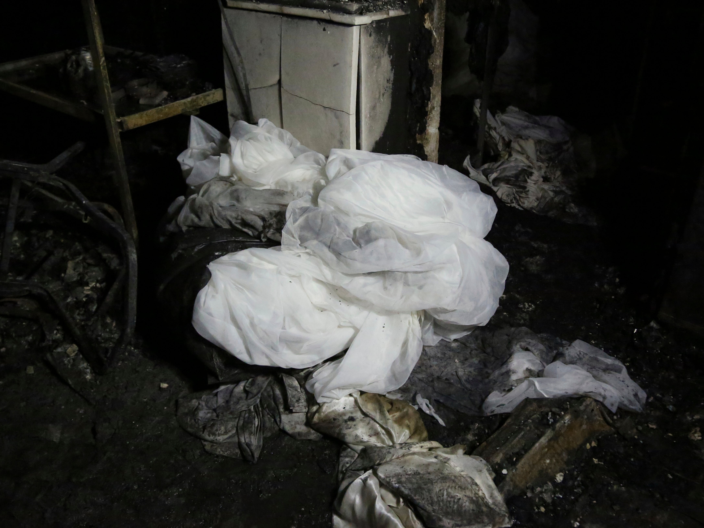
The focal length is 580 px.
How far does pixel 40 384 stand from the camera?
286 cm

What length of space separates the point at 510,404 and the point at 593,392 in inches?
14.5

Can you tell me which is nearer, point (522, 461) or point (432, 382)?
point (522, 461)

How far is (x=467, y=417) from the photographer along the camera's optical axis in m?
2.67

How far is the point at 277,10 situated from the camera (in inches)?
115

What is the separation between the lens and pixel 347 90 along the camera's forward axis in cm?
288

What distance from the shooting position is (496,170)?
463 centimetres

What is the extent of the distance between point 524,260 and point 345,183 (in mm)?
1698

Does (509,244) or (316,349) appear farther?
(509,244)

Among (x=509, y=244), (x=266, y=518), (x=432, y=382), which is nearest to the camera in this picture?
(x=266, y=518)

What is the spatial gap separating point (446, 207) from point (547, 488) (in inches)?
50.9

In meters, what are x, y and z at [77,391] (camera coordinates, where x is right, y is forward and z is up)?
(-1.33, 2.82, -0.62)

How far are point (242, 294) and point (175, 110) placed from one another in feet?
4.34

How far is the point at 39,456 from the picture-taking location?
250cm

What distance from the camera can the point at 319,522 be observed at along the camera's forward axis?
223 cm

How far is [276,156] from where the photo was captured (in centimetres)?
299

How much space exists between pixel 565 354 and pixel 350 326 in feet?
3.72

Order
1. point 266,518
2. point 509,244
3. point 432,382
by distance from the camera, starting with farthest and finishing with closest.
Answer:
point 509,244
point 432,382
point 266,518

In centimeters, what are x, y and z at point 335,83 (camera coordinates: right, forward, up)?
(-8, 289, 90)

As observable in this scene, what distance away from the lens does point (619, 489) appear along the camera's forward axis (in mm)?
2343

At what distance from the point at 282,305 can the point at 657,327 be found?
2.08 meters

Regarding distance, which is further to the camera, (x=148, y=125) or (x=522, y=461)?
(x=148, y=125)

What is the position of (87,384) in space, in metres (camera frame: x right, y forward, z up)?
(-1.30, 2.87, -0.59)
